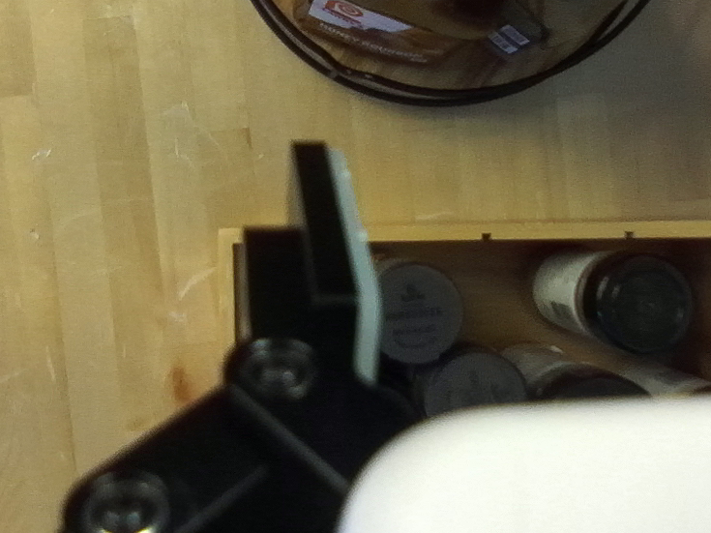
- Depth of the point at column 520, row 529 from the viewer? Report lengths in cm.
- 8.5 centimeters.
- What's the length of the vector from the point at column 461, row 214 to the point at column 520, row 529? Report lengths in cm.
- 48.5 centimeters.
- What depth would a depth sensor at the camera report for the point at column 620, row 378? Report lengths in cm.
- 45.7 centimeters.
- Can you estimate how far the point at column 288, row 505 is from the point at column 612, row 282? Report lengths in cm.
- 36.2 centimeters.
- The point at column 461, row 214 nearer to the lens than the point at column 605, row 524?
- Nope.
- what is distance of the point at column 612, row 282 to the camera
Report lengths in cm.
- 45.9 centimeters.
